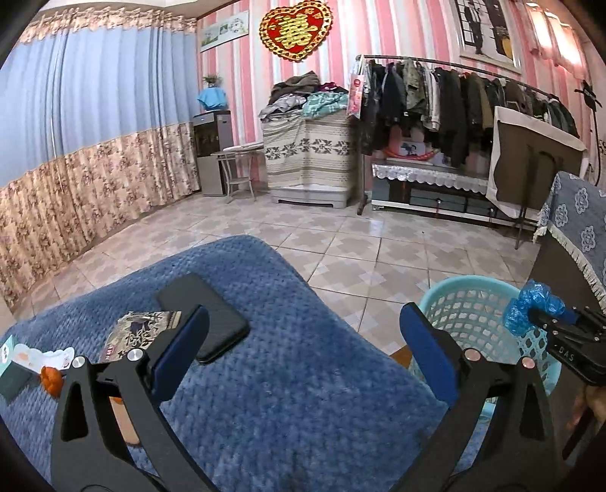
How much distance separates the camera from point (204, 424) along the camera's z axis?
0.506 feet

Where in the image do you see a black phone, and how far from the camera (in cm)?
(222, 320), 26.2 cm

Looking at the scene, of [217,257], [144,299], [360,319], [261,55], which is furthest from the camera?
[261,55]

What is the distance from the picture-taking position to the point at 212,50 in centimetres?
209.6

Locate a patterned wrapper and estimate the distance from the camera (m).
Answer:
(140,331), 0.229 m

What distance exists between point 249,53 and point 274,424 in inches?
119.19

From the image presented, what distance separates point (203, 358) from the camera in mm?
219

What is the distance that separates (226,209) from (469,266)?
2093 mm

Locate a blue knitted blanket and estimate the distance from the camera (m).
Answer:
(295,397), 0.186 m

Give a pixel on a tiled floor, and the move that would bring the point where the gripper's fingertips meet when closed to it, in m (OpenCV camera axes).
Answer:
[341,242], offset (0.249, -0.023, 1.365)

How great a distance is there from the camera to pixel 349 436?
0.478ft

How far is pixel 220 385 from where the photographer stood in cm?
19.5

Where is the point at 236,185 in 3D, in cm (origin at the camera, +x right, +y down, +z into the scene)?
(-78.7, -65.8, 266.0)

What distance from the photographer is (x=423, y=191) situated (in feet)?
5.72

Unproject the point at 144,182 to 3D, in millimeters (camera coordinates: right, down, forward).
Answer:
(-1757, -651, 2104)

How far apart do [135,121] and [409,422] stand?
9.405ft

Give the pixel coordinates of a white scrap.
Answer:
[38, 356]

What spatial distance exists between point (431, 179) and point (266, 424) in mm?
1971

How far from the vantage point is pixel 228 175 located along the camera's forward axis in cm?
253.0

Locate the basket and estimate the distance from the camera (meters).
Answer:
[455,299], 0.320 meters

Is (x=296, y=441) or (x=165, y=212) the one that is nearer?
(x=296, y=441)

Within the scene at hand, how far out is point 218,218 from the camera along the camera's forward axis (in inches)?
78.95

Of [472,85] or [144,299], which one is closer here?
[144,299]
